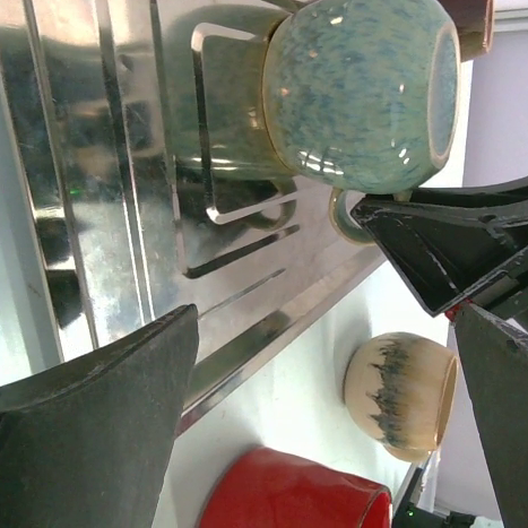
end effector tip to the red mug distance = 143 mm.
